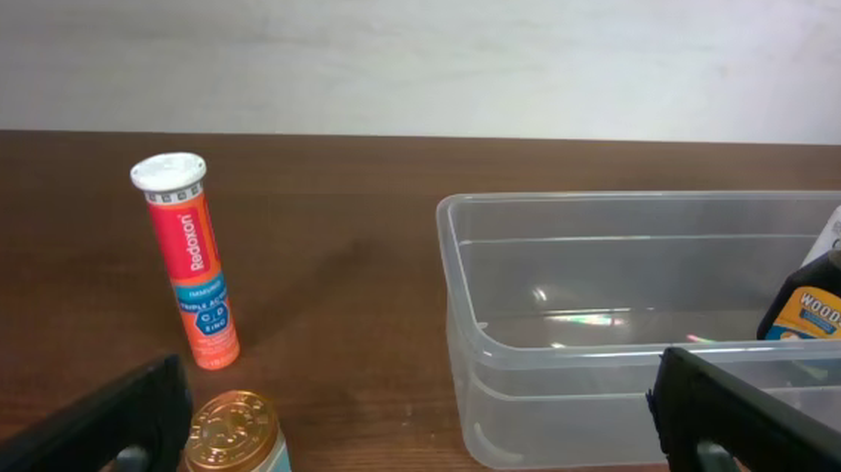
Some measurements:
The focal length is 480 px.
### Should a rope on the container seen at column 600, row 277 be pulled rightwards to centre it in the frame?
no

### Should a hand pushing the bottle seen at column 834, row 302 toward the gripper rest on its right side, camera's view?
yes

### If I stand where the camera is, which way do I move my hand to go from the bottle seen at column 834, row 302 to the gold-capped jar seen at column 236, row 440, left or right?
left

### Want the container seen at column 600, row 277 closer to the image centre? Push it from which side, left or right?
right

